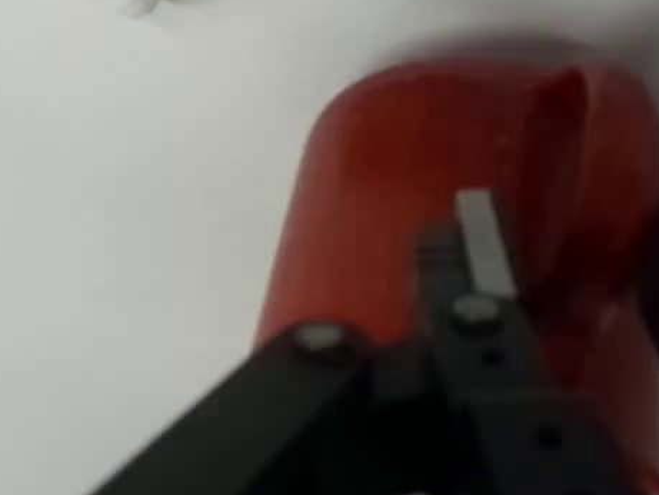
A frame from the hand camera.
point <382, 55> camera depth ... 231 mm
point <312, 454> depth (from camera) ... 110 mm
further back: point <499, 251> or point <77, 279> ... point <77, 279>
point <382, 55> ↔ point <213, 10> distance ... 40 mm
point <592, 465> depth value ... 94 mm
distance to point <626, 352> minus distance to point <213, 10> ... -69 mm
